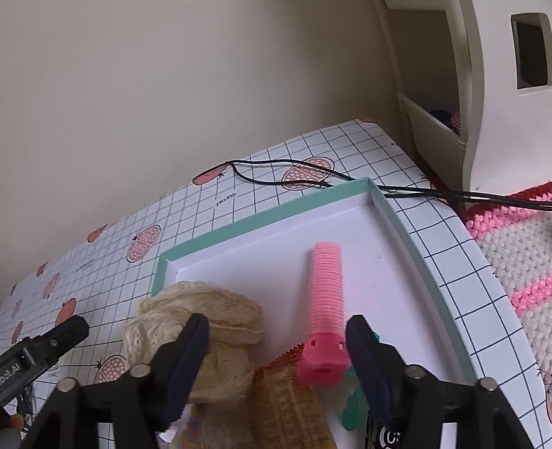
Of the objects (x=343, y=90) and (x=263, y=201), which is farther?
(x=343, y=90)

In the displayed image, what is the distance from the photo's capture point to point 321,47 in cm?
36.5

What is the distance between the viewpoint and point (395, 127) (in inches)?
17.81

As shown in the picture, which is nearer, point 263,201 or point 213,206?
point 263,201

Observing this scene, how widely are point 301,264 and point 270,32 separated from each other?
35.8cm

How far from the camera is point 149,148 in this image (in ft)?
1.475

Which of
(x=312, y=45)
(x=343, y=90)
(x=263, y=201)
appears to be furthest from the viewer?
(x=343, y=90)

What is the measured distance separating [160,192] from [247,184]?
0.770 ft

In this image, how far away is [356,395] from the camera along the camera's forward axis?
0.133m

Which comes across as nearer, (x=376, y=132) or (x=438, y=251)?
(x=438, y=251)

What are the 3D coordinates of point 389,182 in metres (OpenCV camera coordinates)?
(0.123, -0.048, 0.272)

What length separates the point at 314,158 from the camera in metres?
0.356

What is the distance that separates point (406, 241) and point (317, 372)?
0.114m

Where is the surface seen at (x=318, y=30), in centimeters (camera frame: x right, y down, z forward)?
(6.6, -31.2, 34.5)

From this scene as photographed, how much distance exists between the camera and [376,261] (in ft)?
0.684

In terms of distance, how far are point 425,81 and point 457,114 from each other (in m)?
0.088

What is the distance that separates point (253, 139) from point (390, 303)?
1.222 feet

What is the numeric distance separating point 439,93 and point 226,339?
506mm

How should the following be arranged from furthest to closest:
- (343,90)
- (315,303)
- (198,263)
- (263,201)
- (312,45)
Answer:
(343,90) > (312,45) > (263,201) > (198,263) > (315,303)

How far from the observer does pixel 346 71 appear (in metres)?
0.391

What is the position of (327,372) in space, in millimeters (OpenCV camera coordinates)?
(29, 83, 134)

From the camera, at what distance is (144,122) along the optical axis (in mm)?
418

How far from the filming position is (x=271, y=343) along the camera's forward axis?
190 millimetres
